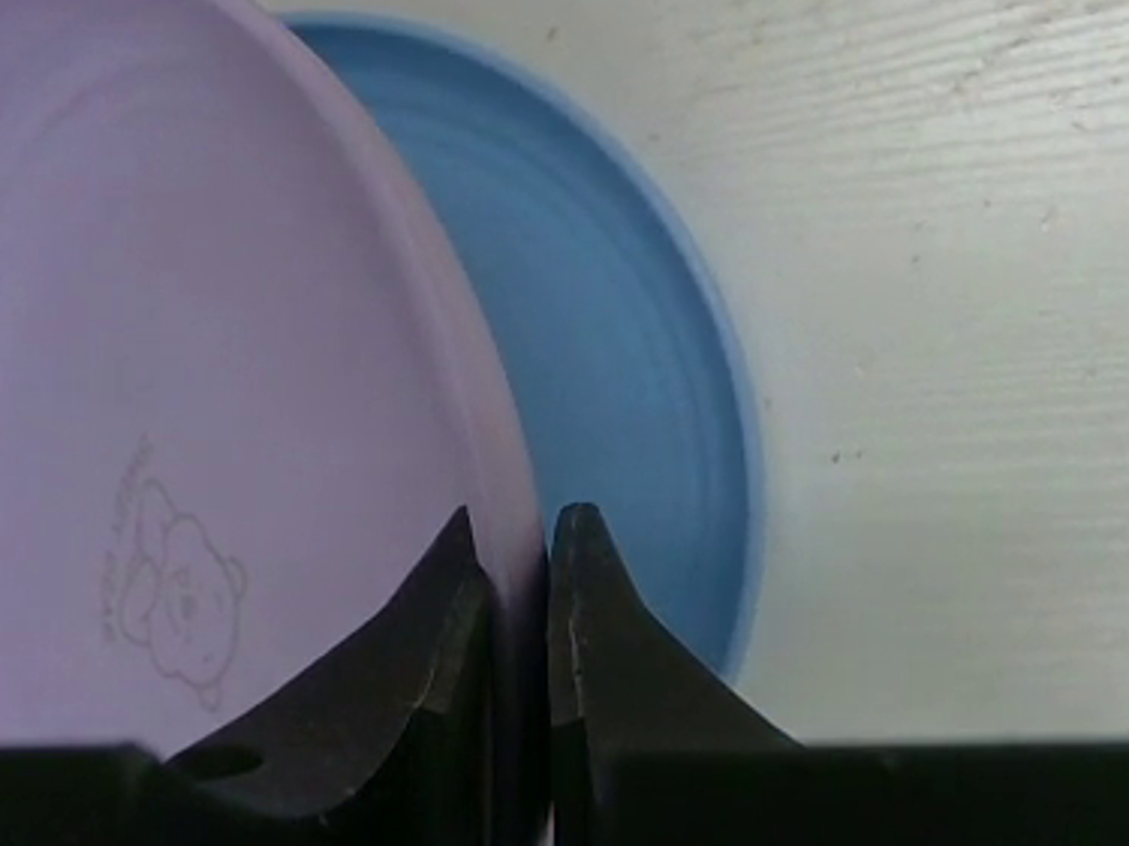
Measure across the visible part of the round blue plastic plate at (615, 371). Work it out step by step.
True size ≈ 13.6 cm
Edges: (438, 32), (745, 632)
Size in the image = √((745 - 438)² + (632 - 32)²) = 674 px
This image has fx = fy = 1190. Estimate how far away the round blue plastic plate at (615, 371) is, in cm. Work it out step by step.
Depth = focal length × true size / size in the image = 1190 × 13.6 / 674 = 24.0 cm
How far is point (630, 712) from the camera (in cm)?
8.3
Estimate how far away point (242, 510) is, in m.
0.186
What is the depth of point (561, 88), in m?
0.253
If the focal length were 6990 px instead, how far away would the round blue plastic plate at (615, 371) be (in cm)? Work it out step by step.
Depth = focal length × true size / size in the image = 6990 × 13.6 / 674 = 141.0 cm
